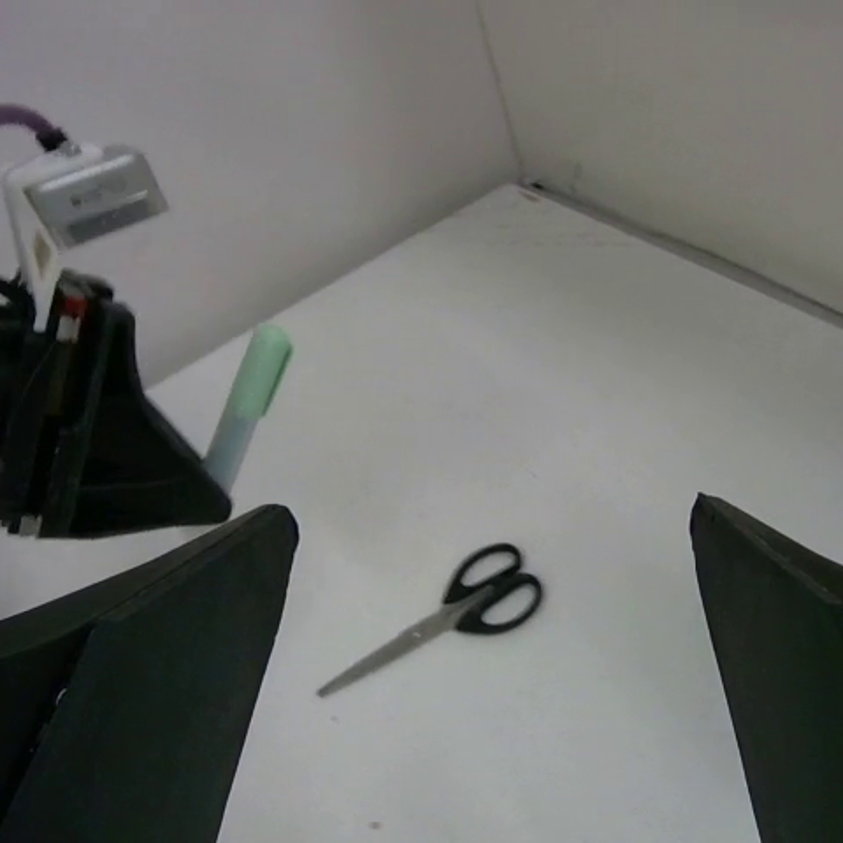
Prompt: How far away from the viewer does the green highlighter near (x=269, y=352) sit? (in cm)
Response: Around 34.0 cm.

Prompt: Relative to my fingertips, how far to the side is the scissors? (in cm)
Response: Something like 2.6 cm to the left.

Prompt: distance left right from fingers to the green highlighter? (in cm)
Response: About 11.5 cm to the left, I think.

Prompt: what is distance of the scissors to the camera
(in cm)
Response: 45.9 cm, roughly.

